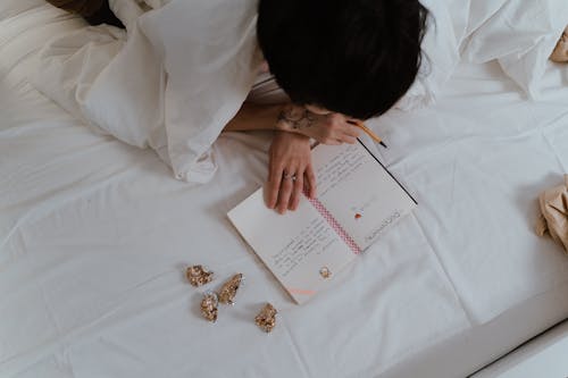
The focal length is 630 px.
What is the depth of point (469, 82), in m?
1.220
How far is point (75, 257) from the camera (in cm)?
104.2
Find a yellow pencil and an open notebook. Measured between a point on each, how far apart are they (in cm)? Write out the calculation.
Yellow pencil: at (368, 132), depth: about 114.1 cm
Open notebook: at (324, 219), depth: about 109.6 cm
Difference across the image: about 17.7 cm
Depth difference = 114.1 - 109.6 = 4.5 cm
Straight-line distance = sqrt(difference across the image^2 + depth difference^2) = sqrt(17.7^2 + 4.5^2) = 18.3 cm
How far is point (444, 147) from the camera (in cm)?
115.5
